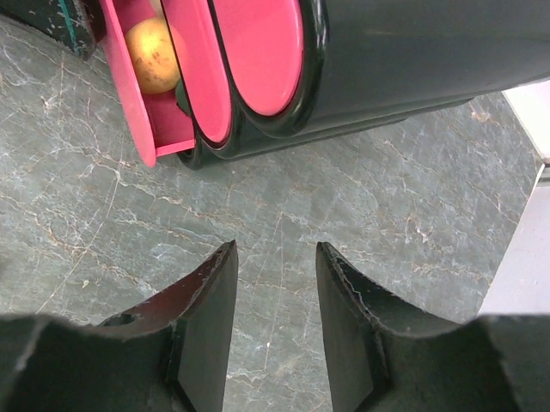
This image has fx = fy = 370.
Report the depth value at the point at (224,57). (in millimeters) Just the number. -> 153
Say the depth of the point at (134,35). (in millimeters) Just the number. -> 209
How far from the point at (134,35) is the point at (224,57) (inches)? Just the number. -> 3.5
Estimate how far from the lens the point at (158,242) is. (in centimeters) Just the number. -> 25.8
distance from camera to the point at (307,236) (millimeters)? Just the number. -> 315
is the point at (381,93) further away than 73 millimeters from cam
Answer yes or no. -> yes
